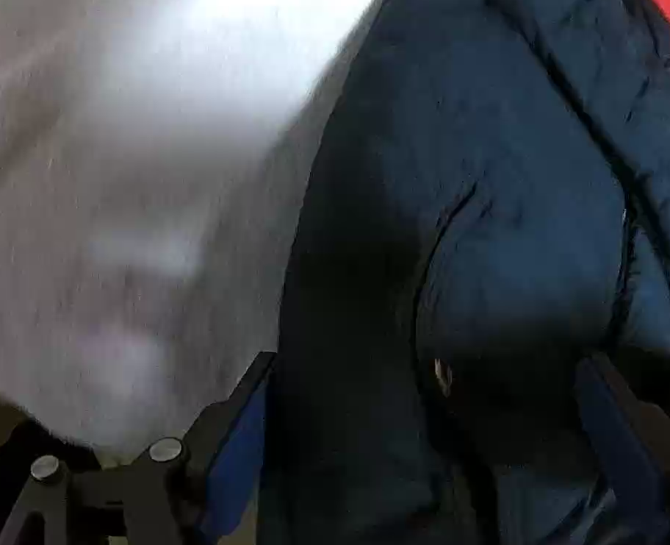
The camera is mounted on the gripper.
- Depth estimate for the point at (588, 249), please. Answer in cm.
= 22.5
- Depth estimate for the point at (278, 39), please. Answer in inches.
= 6.3
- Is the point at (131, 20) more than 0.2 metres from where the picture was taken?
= No.
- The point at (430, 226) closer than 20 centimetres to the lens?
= Yes.
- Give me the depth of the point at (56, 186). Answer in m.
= 0.125
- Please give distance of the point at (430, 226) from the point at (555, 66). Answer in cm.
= 13.5
